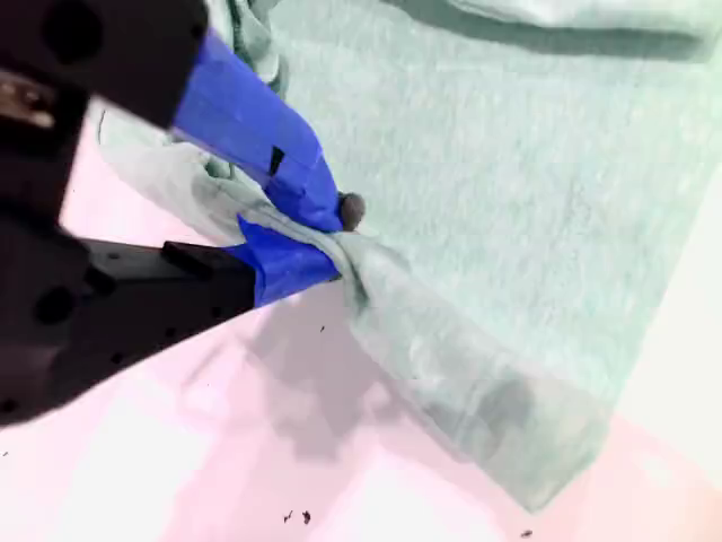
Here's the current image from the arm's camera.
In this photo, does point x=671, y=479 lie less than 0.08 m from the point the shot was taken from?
No.
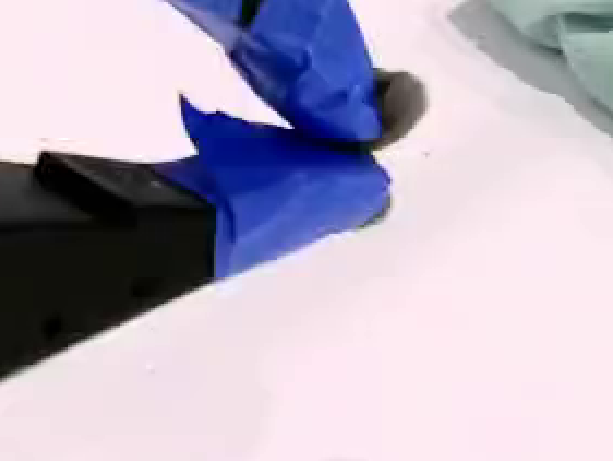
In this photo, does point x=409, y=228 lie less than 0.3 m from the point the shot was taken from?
Yes.
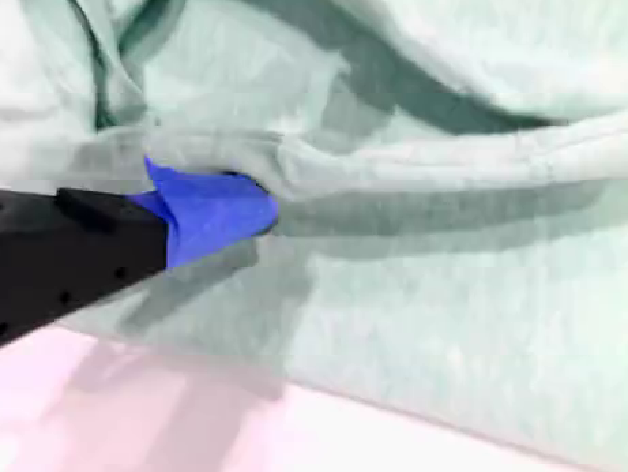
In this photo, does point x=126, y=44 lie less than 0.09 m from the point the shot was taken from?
No.
